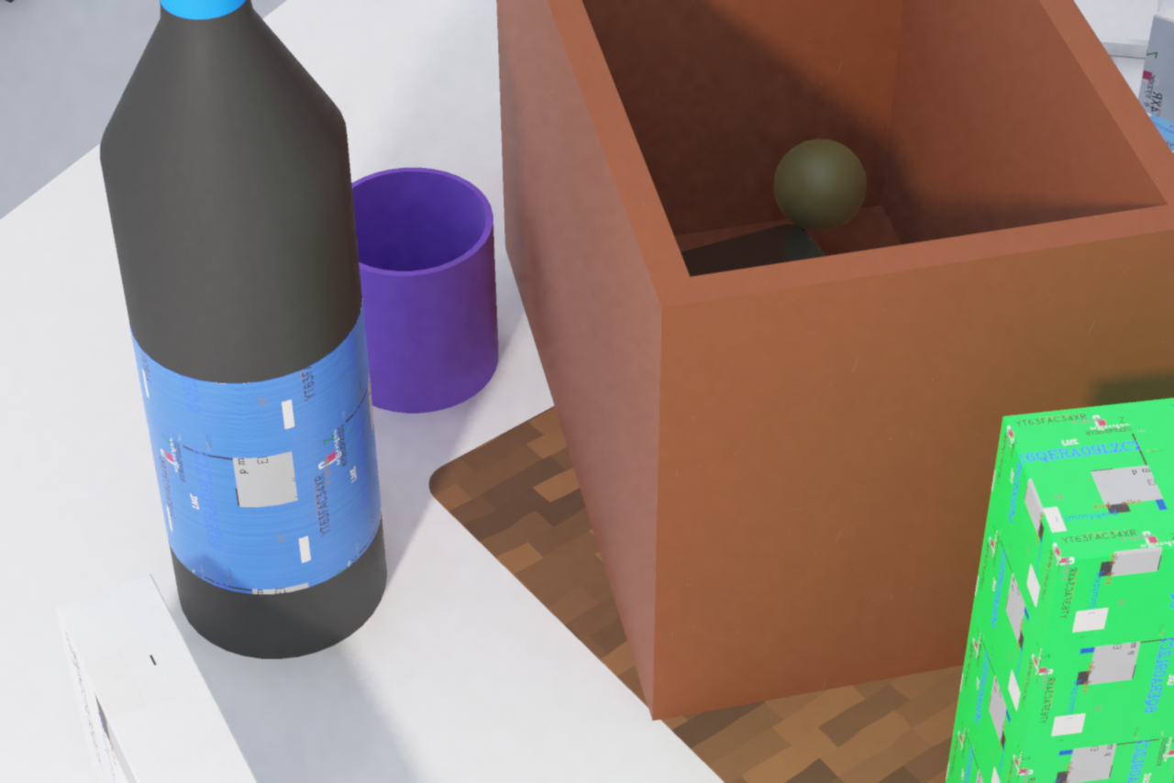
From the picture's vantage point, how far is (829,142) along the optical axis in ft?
3.667

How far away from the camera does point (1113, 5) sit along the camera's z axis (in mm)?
1309

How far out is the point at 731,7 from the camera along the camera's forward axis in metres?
1.097

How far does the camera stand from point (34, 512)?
1.056 metres

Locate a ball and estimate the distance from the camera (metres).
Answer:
(820,185), 1.106 metres

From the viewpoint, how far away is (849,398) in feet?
2.846

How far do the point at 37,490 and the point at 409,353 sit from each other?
0.173 metres

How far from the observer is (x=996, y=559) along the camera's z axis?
0.819m

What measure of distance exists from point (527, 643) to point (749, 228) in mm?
281

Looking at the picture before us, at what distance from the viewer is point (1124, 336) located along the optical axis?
0.878m

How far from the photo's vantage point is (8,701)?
3.212 feet

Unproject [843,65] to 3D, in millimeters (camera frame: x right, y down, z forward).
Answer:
(120, -152, 1134)

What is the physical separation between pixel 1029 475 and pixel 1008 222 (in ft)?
0.888

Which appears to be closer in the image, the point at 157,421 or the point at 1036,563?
the point at 1036,563

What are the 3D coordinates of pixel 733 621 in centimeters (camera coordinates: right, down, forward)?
(5.6, 8.9, 93.8)

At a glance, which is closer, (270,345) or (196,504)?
(270,345)

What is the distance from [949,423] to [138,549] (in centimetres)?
36.2

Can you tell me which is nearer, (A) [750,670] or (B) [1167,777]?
(B) [1167,777]
